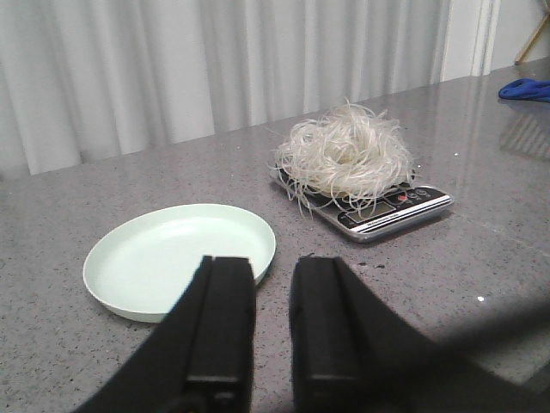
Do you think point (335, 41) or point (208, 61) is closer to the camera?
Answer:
Point (208, 61).
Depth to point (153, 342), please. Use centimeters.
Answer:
7.5cm.
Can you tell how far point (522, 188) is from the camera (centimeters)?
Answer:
54.4cm.
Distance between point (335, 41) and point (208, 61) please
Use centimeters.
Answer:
29.9cm.
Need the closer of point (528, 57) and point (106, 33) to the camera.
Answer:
Point (106, 33).
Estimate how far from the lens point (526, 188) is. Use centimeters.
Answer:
54.5cm.
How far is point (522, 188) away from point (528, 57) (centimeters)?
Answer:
89.9cm.
